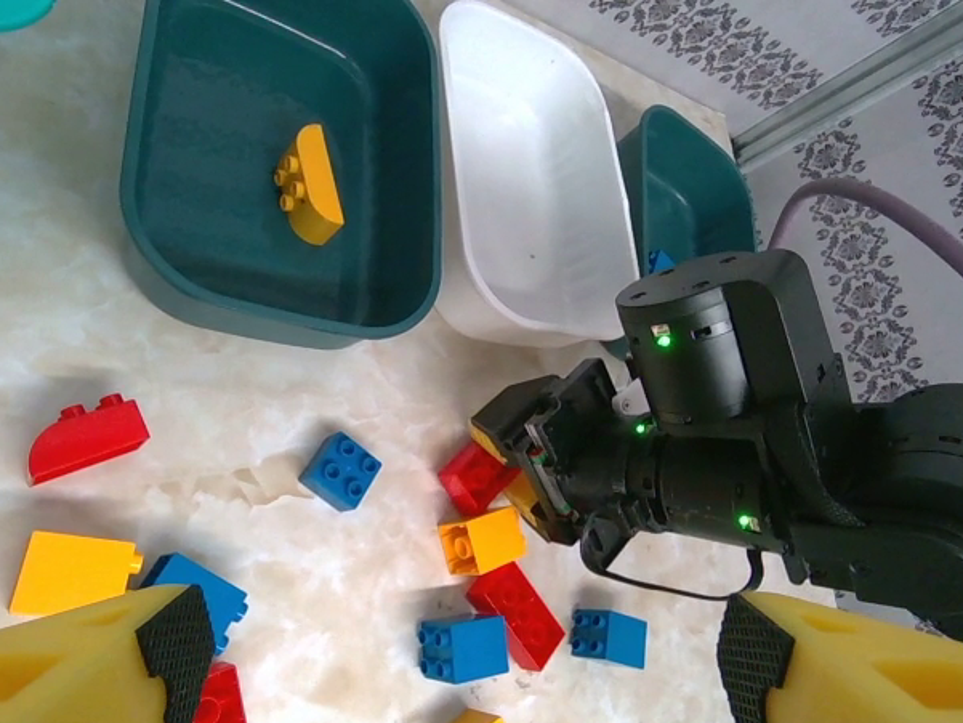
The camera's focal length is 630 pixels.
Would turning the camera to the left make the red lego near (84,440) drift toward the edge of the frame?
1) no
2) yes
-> 1
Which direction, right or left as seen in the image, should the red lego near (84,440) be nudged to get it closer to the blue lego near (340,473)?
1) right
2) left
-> 1
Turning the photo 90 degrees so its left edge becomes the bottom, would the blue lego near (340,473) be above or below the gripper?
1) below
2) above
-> 1
